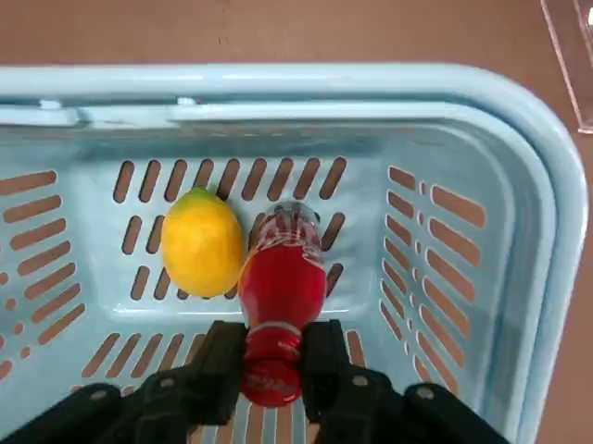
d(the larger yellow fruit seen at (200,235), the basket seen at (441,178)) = 6 inches.
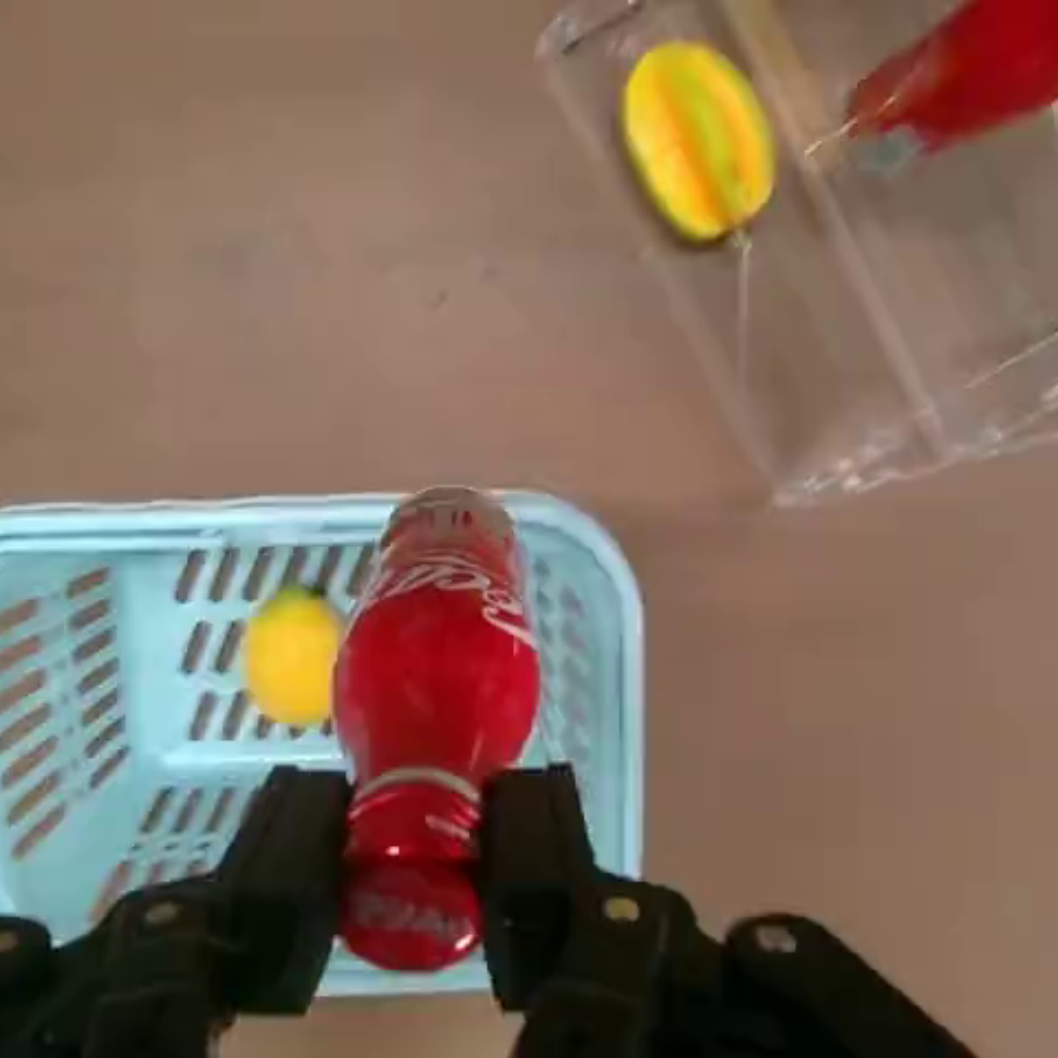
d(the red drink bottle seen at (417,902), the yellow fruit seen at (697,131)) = 17 inches.
